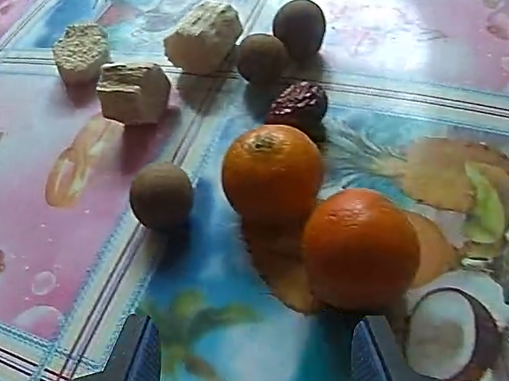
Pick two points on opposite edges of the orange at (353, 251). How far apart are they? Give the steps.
Real size ≈ 3.3 cm
Edges: (303, 251), (420, 251)
Apparent size = 420 - 303 = 117 px
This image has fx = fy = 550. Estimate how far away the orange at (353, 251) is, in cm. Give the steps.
Depth = focal length * real size / apparent size = 550 * 3.3 / 117 = 15.5 cm
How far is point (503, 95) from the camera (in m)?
0.205
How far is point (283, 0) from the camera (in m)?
0.266
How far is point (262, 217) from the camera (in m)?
0.175
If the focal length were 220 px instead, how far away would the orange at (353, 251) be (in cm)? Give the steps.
Depth = focal length * real size / apparent size = 220 * 3.3 / 117 = 6.2 cm
